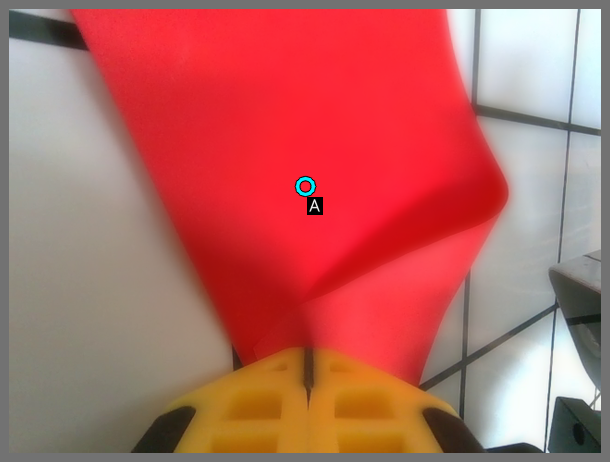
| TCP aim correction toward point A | 0.1 cm to the left, 4.2 cm up |
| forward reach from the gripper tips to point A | 1.7 cm |
